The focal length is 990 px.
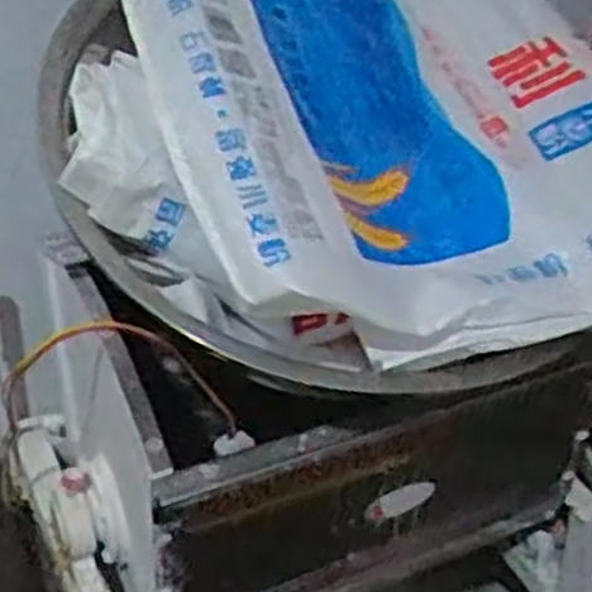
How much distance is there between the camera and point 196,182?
784mm

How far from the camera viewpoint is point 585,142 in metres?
0.885

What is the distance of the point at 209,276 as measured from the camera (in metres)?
0.849

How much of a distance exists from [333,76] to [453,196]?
0.162m

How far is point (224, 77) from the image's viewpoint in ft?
2.715

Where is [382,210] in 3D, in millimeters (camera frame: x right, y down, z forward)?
(74, -73, 845)

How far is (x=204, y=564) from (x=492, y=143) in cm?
47.7

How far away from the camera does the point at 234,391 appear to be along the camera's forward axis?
37.69 inches

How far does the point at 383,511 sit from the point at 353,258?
0.351m

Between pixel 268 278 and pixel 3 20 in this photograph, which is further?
pixel 3 20

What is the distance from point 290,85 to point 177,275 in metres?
0.201

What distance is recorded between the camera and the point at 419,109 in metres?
0.946

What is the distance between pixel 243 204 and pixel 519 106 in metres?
0.320

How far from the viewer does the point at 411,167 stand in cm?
87.3

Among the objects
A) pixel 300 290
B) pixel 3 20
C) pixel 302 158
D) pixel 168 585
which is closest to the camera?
pixel 300 290

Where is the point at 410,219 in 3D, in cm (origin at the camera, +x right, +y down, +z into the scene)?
(9.9, -6.6, 85.2)

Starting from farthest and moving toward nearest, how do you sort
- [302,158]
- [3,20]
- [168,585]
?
[3,20] → [168,585] → [302,158]

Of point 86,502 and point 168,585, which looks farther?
point 86,502

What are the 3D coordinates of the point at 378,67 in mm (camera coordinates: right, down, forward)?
(80, -221, 947)

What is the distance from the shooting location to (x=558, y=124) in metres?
0.897

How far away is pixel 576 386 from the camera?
3.598 ft

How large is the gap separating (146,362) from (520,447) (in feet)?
1.554
